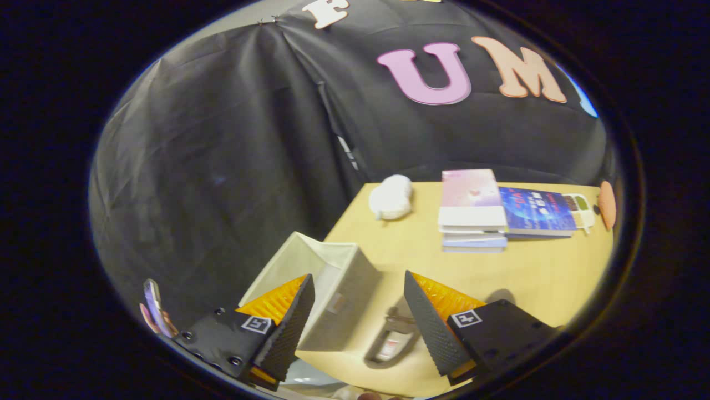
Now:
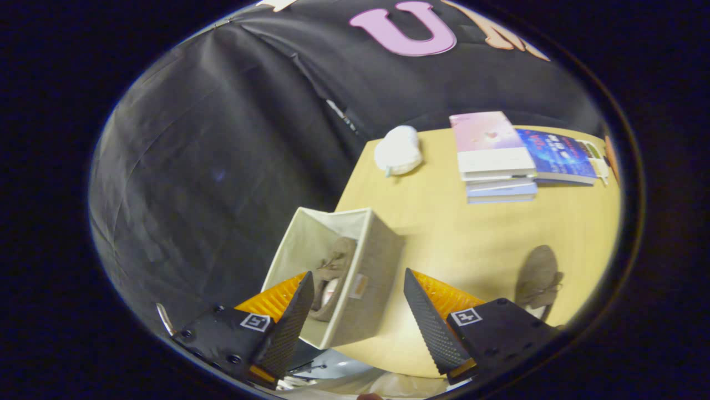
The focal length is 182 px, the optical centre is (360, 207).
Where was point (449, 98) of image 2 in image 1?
[449, 150]
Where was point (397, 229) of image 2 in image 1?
[377, 265]
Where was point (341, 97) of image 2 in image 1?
[351, 136]
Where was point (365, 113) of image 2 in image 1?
[370, 155]
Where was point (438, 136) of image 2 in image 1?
[429, 188]
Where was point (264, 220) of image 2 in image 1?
[257, 235]
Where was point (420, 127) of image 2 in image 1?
[415, 177]
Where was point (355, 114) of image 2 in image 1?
[361, 155]
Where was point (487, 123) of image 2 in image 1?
[474, 181]
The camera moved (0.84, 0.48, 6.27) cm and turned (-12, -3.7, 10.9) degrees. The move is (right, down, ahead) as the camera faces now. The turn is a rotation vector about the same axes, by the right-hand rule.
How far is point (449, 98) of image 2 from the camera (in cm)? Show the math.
Match in image 1: (449, 150)
Lens distortion: too large to triangulate
Depth ≈ 48.6 cm
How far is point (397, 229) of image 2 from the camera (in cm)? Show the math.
Match in image 1: (377, 265)
Lens distortion: too large to triangulate
Depth ≈ 41.8 cm
